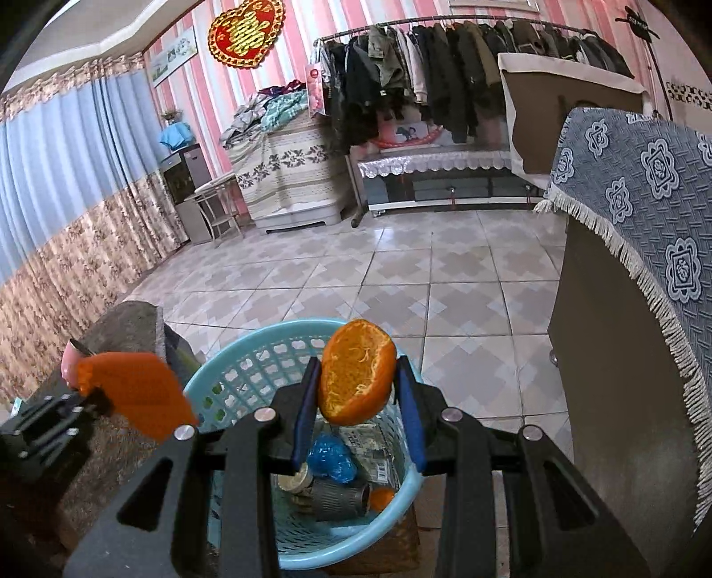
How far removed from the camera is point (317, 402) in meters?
0.097

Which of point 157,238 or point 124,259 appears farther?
point 157,238

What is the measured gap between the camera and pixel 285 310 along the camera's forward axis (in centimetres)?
121.0

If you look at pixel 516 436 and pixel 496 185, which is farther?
pixel 496 185

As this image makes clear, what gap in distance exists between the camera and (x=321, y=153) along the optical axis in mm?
1638

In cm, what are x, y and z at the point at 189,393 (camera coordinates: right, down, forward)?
(-17.8, 10.8, 23.8)

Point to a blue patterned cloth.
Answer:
[645, 200]

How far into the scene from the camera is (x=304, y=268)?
1496mm

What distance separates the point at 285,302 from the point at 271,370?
971 mm

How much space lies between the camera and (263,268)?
5.318ft

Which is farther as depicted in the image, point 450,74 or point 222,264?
point 222,264

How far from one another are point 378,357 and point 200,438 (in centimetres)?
7.2

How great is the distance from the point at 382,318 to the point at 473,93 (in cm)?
134.3

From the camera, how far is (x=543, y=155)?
108.4cm

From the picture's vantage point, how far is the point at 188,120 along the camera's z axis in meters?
2.023

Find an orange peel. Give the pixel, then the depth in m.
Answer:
(356, 374), 0.102 m

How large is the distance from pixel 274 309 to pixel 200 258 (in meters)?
1.403

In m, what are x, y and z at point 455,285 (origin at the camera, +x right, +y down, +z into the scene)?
(0.404, -0.024, 1.082)

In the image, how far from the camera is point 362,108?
1.415 meters
